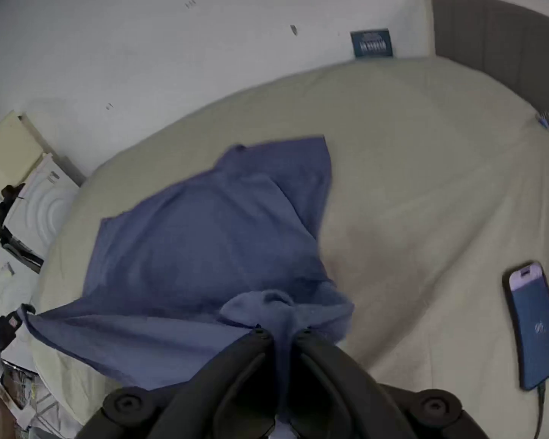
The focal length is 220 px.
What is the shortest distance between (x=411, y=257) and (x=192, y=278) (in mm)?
268

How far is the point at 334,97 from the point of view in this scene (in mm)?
479

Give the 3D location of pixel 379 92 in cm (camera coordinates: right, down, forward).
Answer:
(25.6, -32.1, 43.4)

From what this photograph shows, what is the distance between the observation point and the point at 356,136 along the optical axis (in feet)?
1.153

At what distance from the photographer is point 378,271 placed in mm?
210

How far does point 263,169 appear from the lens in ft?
1.114

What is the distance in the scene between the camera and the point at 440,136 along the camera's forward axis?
281mm

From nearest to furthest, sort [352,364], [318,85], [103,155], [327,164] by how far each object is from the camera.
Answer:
[352,364] → [327,164] → [318,85] → [103,155]

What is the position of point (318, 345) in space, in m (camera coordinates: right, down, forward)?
(0.018, 0.052, 0.078)

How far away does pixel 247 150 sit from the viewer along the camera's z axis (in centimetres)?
38.0

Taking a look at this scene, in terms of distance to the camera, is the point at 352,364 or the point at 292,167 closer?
the point at 352,364

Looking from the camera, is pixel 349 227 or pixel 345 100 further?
pixel 345 100

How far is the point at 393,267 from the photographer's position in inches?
8.13

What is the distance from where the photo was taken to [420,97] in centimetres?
36.7

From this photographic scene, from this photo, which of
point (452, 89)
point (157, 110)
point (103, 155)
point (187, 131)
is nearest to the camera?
point (452, 89)

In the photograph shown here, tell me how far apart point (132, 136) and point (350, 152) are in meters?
1.170

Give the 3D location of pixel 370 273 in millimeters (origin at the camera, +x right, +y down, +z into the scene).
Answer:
(104, 58, 213)

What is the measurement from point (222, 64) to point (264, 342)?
0.995m

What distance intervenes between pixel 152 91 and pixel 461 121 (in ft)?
3.764

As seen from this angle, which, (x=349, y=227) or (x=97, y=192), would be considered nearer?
(x=349, y=227)

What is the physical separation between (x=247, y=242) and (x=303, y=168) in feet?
0.474

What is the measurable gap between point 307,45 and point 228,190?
785mm

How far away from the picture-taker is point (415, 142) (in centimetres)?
29.4
